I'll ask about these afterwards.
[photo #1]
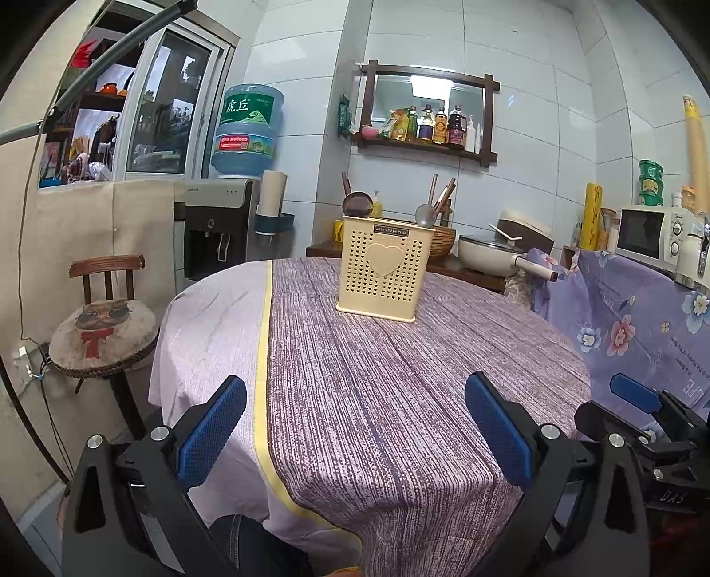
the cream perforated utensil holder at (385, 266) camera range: 41.4 cm
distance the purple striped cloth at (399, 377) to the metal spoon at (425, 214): 27.1 cm
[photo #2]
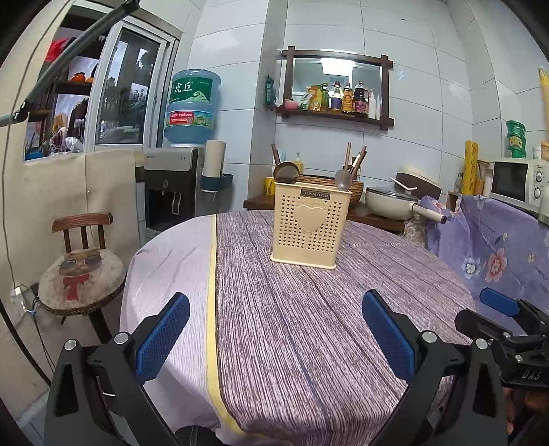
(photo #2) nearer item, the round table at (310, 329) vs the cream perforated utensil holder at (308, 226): The round table
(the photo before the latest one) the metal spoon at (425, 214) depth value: 42.1 cm
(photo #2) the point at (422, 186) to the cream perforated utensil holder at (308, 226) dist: 98.2 cm
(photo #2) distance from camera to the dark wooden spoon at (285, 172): 36.7 cm
